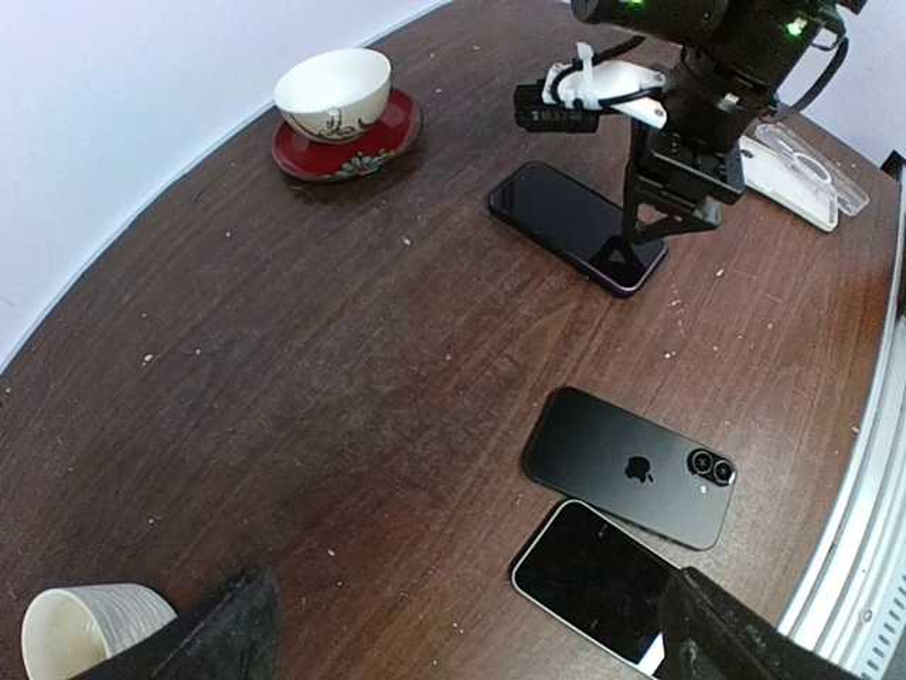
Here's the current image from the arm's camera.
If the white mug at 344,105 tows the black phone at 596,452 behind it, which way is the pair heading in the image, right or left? left
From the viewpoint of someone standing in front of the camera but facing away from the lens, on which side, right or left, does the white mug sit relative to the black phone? left
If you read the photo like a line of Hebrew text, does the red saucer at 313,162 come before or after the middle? after
